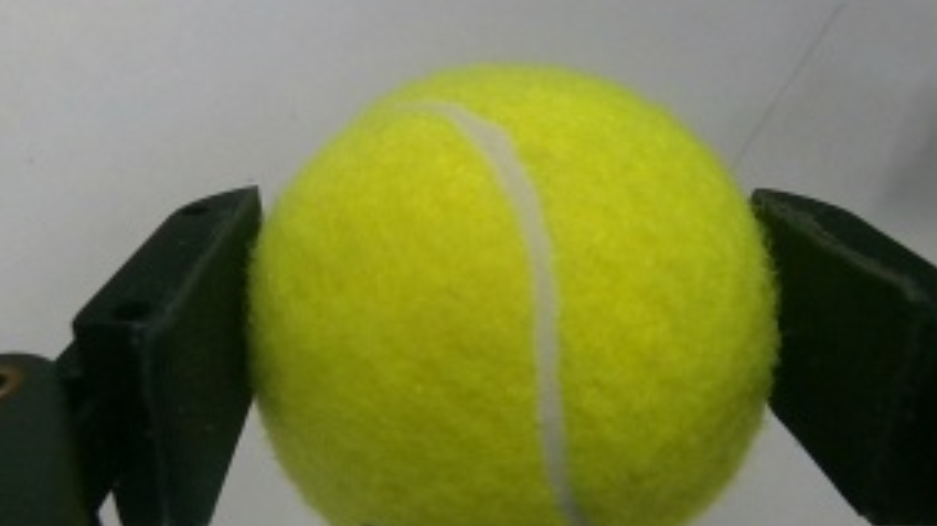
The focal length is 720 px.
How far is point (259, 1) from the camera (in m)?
0.288
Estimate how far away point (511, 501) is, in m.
0.081
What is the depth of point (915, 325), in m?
0.076
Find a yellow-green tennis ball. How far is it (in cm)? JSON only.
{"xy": [518, 335], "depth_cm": 7.6}
